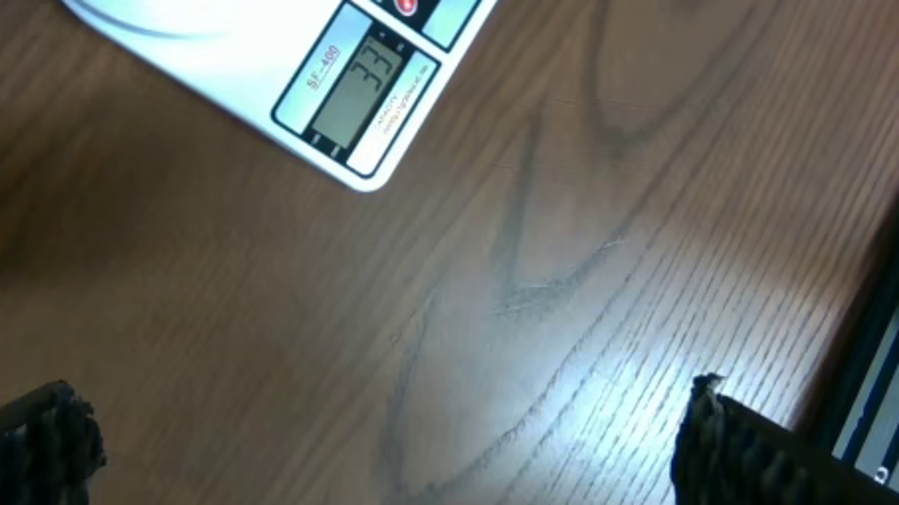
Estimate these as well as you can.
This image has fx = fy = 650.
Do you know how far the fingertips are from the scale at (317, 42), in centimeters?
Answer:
23.2cm.
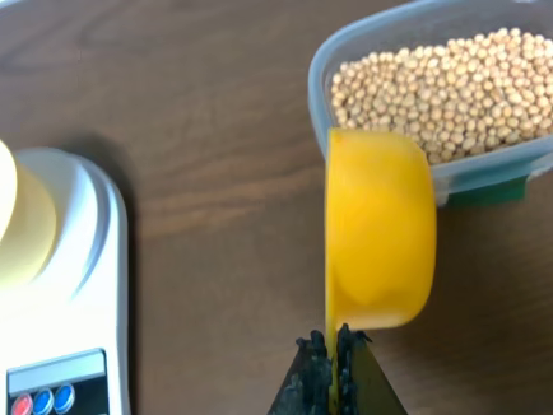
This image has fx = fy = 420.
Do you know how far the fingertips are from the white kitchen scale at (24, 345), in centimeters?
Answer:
25.1cm.
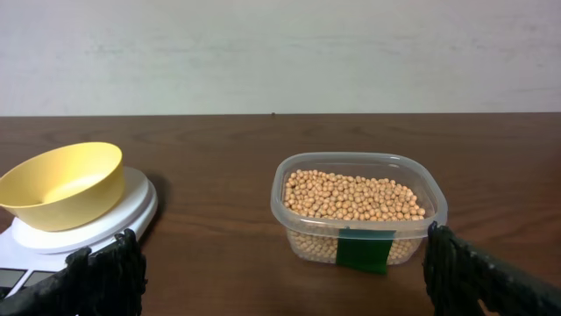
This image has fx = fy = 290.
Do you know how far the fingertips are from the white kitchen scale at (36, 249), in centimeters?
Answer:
31.8cm.
